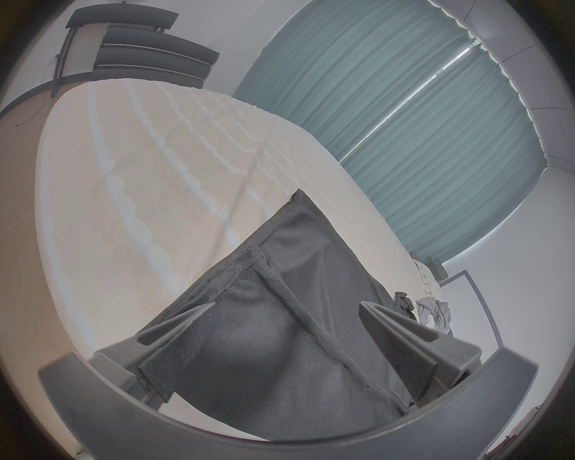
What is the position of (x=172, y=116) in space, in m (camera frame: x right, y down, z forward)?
(-0.197, -0.196, 0.190)

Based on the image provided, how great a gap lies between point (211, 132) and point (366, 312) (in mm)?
337

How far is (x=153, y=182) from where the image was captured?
0.12 m

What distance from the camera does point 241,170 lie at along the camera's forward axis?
230 mm

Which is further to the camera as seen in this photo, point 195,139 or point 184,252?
point 195,139

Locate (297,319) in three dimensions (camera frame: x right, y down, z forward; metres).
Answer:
(0.011, 0.092, 0.146)

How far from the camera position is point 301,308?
157mm

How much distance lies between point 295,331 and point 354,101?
6.043 ft

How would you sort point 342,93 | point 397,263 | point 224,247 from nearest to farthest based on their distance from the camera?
1. point 224,247
2. point 397,263
3. point 342,93

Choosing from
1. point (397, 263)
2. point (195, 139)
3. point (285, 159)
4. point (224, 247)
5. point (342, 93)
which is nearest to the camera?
point (224, 247)

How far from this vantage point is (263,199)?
0.751 feet

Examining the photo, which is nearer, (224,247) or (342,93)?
(224,247)

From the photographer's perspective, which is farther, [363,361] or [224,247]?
[363,361]

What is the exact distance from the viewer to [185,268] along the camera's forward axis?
11.0 centimetres

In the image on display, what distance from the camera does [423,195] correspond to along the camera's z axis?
1.25m

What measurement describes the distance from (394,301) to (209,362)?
0.47m

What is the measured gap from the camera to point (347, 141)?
1.38m

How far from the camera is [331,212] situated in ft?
1.25

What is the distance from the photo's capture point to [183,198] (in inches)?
5.50

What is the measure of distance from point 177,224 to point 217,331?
97 mm

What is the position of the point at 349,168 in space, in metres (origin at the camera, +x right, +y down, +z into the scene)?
(0.642, -0.636, 1.478)

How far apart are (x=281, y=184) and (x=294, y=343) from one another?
0.835 feet

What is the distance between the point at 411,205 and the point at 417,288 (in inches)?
39.72
